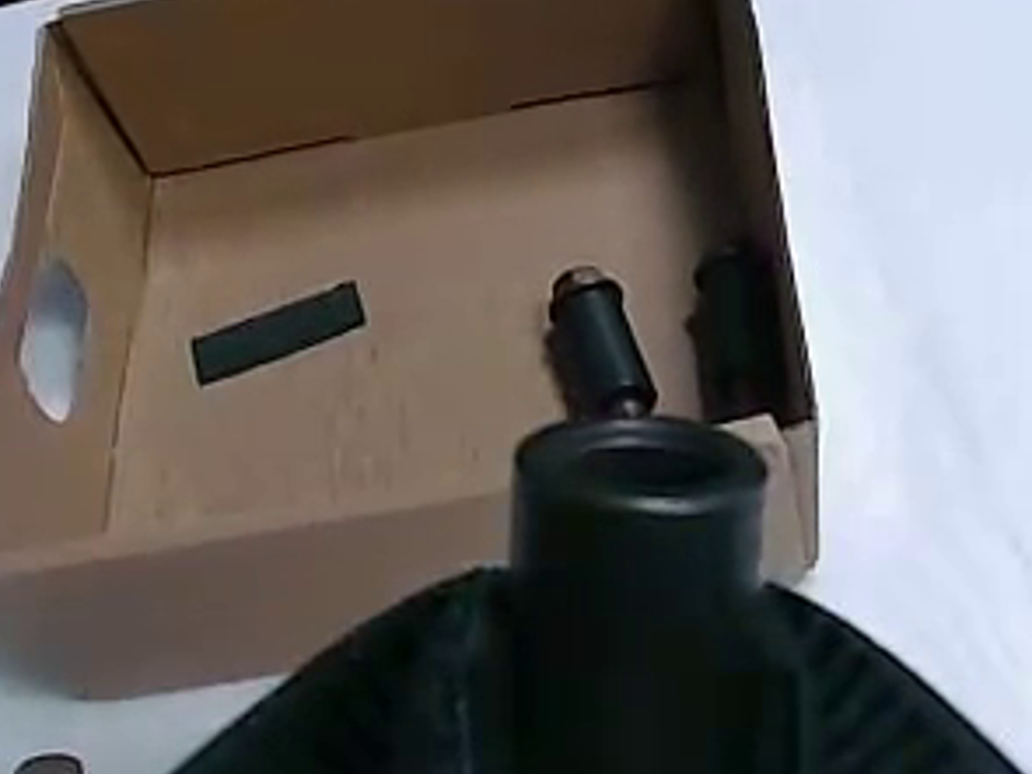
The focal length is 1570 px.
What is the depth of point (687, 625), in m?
0.124
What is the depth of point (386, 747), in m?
0.110
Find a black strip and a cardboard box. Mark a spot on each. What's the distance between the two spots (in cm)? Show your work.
Black strip: pixel (257, 341), depth: about 45.6 cm
Cardboard box: pixel (453, 120), depth: about 50.0 cm
Offset across the image: about 8.7 cm
Depth offset = 50.0 - 45.6 = 4.4 cm
Distance = sqrt(offset across the image^2 + depth offset^2) = sqrt(8.7^2 + 4.4^2) = 9.7 cm
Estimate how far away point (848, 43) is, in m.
0.506
